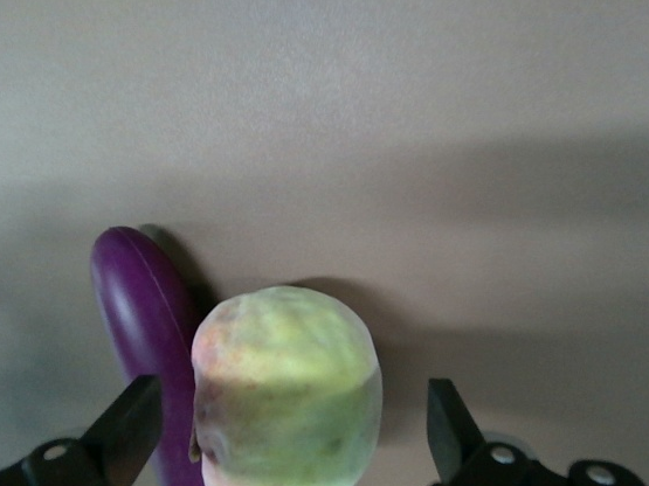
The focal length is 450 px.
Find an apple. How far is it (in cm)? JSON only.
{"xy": [287, 402], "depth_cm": 13.4}
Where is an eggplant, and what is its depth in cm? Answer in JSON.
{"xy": [152, 316], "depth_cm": 18.3}
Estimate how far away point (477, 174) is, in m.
0.168
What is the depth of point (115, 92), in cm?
20.4
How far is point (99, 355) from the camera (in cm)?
24.0
